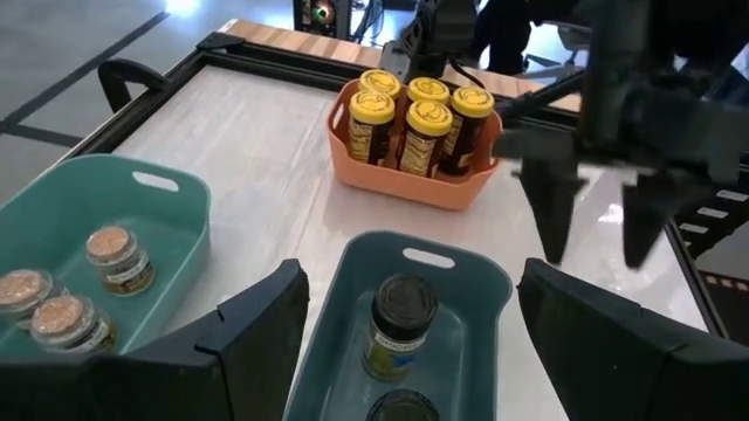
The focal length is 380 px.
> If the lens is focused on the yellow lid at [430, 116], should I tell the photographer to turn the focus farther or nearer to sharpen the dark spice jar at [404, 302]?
Nearer.
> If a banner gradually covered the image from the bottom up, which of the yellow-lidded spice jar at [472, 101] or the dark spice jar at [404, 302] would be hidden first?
The dark spice jar.
